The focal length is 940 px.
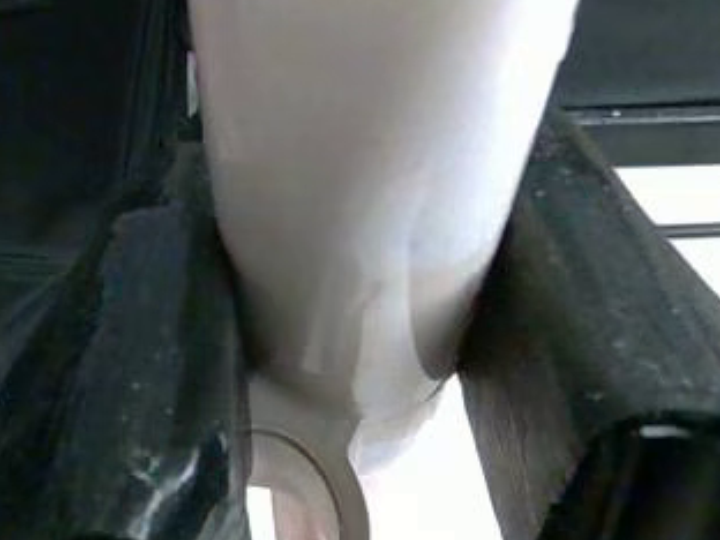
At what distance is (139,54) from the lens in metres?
0.72

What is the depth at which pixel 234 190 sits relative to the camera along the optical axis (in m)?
0.07

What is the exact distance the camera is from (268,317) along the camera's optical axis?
72 millimetres

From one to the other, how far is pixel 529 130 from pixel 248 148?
19mm

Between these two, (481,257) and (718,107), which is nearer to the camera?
(481,257)

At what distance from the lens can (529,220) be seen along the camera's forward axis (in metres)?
0.07

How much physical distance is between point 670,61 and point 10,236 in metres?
0.42

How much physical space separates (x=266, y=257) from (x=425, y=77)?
18 mm

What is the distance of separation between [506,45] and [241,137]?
1.8 cm

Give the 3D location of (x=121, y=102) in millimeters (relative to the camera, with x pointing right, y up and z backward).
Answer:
(-180, 127, -687)

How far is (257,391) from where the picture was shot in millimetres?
79

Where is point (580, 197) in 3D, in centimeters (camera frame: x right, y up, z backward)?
(1.6, 0.5, -6.9)

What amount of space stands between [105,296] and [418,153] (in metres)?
0.02

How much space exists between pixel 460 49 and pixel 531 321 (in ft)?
0.06

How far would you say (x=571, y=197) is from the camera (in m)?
0.07

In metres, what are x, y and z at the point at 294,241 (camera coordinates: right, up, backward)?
(-0.005, 0.002, -0.065)

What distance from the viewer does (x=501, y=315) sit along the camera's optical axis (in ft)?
0.23

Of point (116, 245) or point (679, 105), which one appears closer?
point (116, 245)

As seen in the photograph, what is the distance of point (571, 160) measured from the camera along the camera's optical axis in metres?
0.07

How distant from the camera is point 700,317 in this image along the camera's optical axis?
6.4cm
